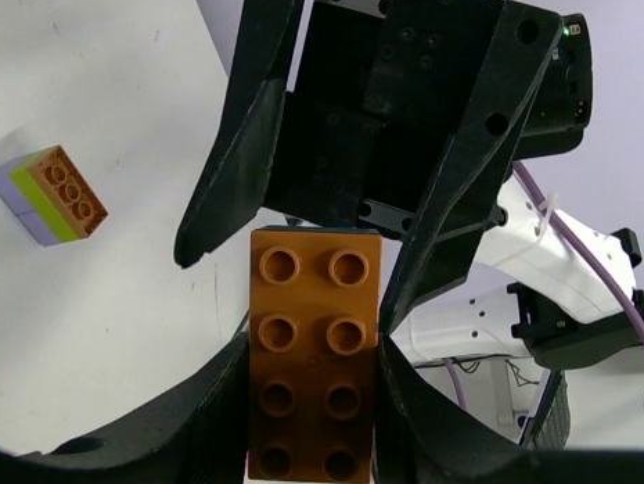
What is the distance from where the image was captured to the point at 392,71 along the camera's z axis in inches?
7.77

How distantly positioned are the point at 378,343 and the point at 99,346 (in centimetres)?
40.5

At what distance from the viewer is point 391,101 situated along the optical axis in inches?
7.90

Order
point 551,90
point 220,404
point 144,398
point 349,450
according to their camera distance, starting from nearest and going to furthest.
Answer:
point 220,404
point 349,450
point 551,90
point 144,398

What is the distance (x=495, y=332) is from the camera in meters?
0.521

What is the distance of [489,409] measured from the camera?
1.020 meters

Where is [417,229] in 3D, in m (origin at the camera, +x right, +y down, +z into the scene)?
(0.031, -0.004, 0.177)

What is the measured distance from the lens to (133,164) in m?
0.557

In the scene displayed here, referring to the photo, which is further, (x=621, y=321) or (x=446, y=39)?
(x=621, y=321)

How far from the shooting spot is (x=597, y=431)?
3.620 feet

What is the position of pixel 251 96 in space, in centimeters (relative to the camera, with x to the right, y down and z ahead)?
(-2.4, -4.9, 18.8)

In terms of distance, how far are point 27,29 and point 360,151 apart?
1.275ft

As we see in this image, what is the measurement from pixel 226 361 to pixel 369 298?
3.6 cm

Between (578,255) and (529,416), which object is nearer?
(578,255)

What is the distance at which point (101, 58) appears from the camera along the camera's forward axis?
541 mm

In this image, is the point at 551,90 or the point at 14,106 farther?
the point at 14,106

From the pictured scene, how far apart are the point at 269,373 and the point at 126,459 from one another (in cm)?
6.4

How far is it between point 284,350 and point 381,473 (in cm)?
3.5

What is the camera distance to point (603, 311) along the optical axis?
0.445m

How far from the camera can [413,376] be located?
0.108 meters

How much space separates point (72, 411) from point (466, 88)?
0.399m

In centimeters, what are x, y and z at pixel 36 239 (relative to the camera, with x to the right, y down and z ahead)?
(-22.4, -0.2, 42.9)

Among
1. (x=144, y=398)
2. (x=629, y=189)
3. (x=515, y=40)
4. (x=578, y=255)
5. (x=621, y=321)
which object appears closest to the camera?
(x=515, y=40)
